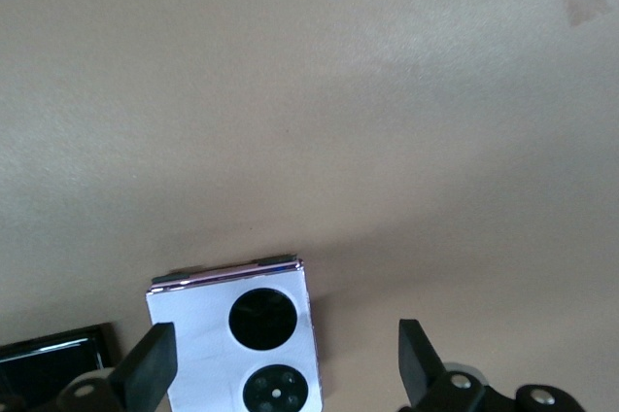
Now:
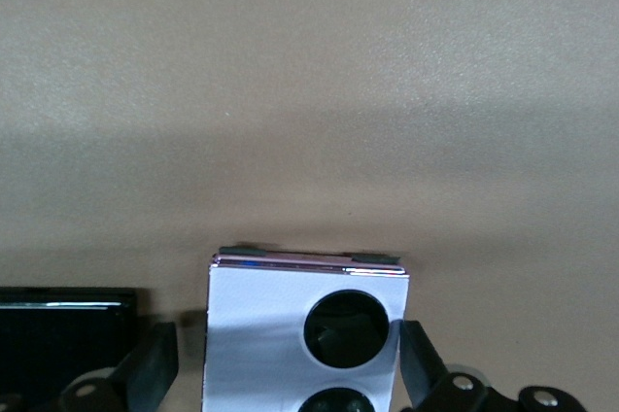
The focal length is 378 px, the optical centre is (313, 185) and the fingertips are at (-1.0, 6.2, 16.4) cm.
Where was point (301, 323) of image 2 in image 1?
[226, 322]
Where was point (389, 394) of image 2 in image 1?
[313, 363]
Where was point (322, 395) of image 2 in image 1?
[259, 374]
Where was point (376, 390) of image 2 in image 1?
[301, 361]
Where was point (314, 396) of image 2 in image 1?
[253, 376]
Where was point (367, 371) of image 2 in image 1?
[289, 348]
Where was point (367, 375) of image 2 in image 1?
[291, 351]
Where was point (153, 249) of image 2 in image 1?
[105, 291]
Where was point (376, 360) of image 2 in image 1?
[294, 338]
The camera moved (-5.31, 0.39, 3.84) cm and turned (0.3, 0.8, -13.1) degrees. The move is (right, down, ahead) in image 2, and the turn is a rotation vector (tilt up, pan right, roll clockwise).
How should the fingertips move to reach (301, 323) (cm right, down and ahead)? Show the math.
Same point in image 1: (226, 322)
Lens distortion: small
Without the rotation = (226, 322) rotated by (-0.3, -0.8, 13.1) degrees = (191, 301)
Shift in x = 191 - 301 = -110 px
Pixels from centre = 191 - 313 = -122 px
Depth = (focal length × move right - pixels from centre × move ahead) / shift = (378 × (-5.31) - (-122) × 3.84) / (-110) = (-2007.18 - (-468.48)) / (-110) = -1538.7 / (-110) = 14.0 cm
Right of the camera = (x - centre x) × depth / focal length = (301 - 313) × 14.0 / 378 = -0.4 cm
Down from the camera = (y - centre y) × depth / focal length = (323 - 185) × 14.0 / 378 = 5.1 cm
From the fingertips = (right, down, depth) - fingertips = (-0.4, 5.1, 14.0) - (-1.0, 6.2, 16.4) = (0.6, -1.1, -2.4) cm
Between the fingers? maybe
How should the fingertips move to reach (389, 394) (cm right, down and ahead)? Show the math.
Same point in image 1: (313, 363)
Lens distortion: small
Without the rotation = (313, 363) rotated by (-0.3, -0.8, 13.1) degrees = (267, 360)
Shift in x = 267 - 389 = -122 px
Pixels from centre = 267 - 313 = -46 px
Depth = (focal length × move right - pixels from centre × move ahead) / shift = (378 × (-5.31) - (-46) × 3.84) / (-122) = (-2007.18 - (-176.64)) / (-122) = -1830.54 / (-122) = 15.0 cm
Right of the camera = (x - centre x) × depth / focal length = (389 - 313) × 15.0 / 378 = 3.0 cm
Down from the camera = (y - centre y) × depth / focal length = (394 - 185) × 15.0 / 378 = 8.3 cm
From the fingertips = (right, down, depth) - fingertips = (3.0, 8.3, 15.0) - (-1.0, 6.2, 16.4) = (4.0, 2.1, -1.4) cm
Between the fingers? no
